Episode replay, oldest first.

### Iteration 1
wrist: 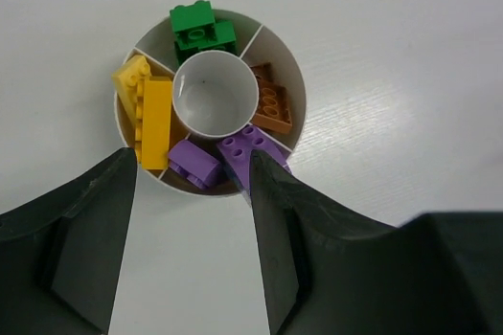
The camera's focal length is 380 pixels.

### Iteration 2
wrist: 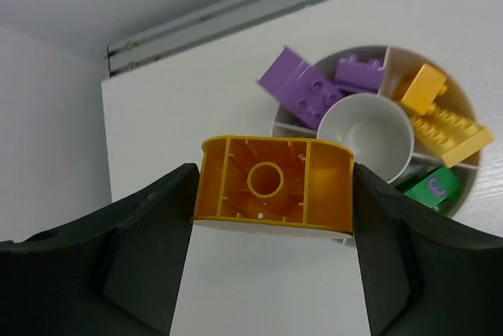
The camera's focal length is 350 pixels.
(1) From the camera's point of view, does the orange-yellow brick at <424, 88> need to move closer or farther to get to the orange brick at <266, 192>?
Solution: Closer.
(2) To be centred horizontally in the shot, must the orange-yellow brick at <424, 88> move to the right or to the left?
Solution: Left.
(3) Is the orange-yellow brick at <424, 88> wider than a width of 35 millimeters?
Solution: Nope.
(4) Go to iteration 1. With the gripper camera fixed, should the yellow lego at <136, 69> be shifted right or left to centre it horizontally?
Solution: Right.
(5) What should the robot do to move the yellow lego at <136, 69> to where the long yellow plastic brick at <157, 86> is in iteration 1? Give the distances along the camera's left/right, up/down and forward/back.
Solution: 19 millimeters right, 15 millimeters down and 26 millimeters back.
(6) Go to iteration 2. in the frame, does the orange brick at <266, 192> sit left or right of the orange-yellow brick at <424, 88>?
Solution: Left.
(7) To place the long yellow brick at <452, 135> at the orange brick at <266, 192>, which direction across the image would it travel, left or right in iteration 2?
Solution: Left.
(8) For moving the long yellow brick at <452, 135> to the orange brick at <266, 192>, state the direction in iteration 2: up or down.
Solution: Down.
